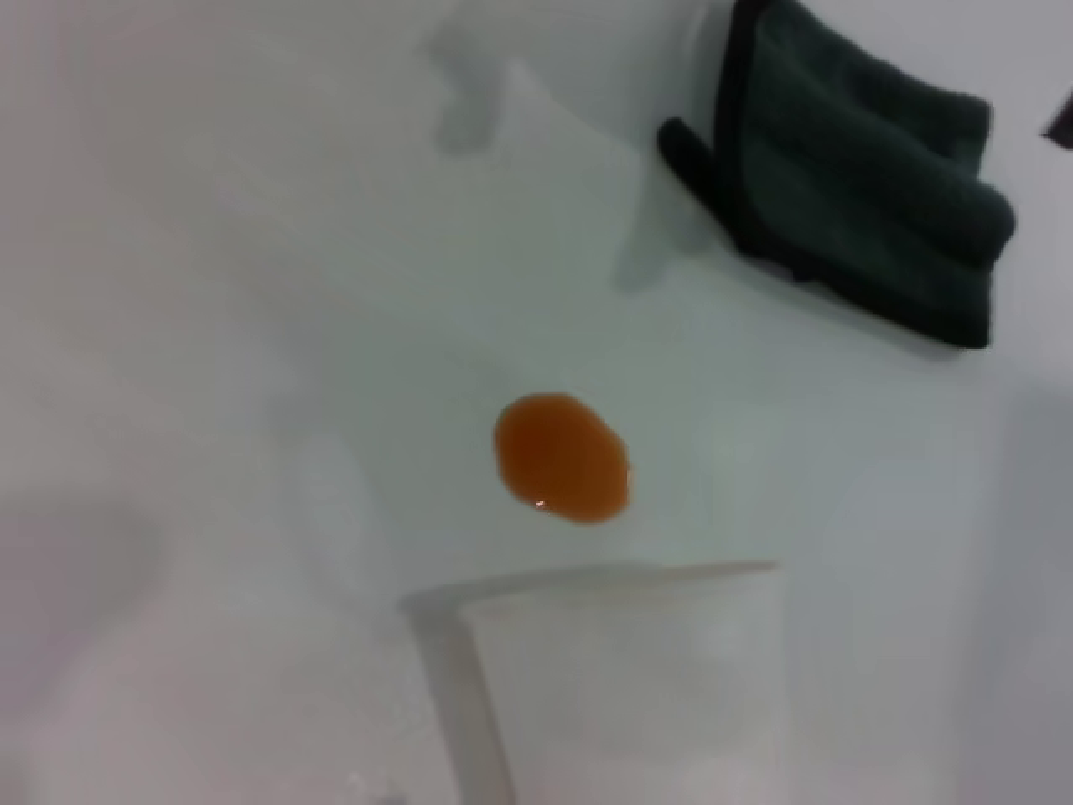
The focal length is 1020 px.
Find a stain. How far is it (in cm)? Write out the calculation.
Location: (560, 458)
Opposite edges: (494, 431), (629, 479)
Apparent size = √((629 − 494)² + (479 − 431)²) = 143 px
Actual size ≈ 4.1 cm
Distance from the camera = focal length × actual size ÷ apparent size = 1020 × 4.1 ÷ 143 = 29.2 cm
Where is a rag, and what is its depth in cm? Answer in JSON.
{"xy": [855, 166], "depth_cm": 32.6}
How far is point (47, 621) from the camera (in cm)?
22.8
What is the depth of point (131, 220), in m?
0.26
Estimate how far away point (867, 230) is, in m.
0.33
